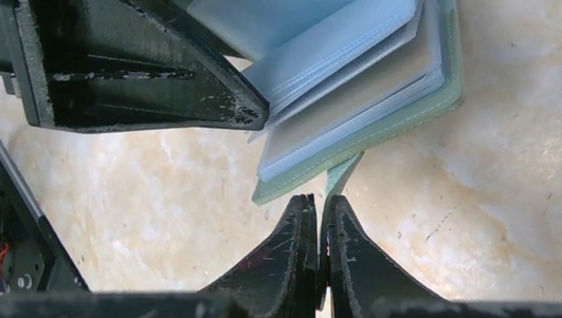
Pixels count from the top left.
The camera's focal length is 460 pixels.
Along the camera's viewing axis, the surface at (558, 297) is 0.167 m out.
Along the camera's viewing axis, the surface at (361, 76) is 0.169 m out.
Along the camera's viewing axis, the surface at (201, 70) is 0.171 m out.
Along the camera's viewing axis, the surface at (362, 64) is 0.163 m out.
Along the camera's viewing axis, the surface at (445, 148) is 0.195 m out.
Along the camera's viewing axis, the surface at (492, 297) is 0.184 m out.
